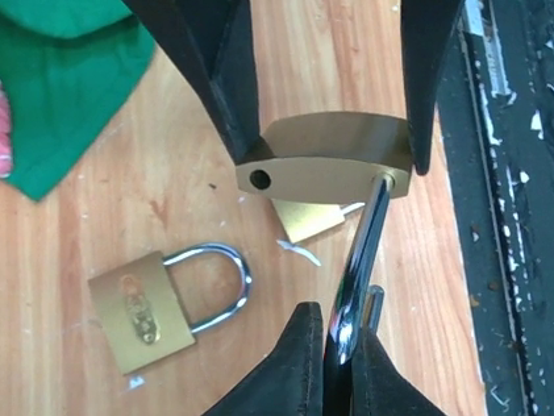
| the padlock at (149, 329) width across | 65 mm |
| the padlock at (149, 329) size along longest axis | 97 mm |
